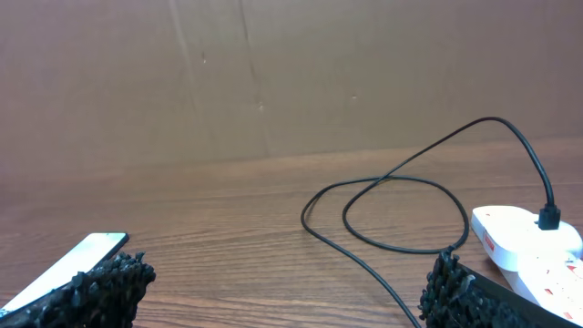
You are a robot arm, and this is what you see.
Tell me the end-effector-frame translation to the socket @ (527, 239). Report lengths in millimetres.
215 mm right, 102 mm down, 142 mm forward

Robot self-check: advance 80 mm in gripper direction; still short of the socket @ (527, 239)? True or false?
True

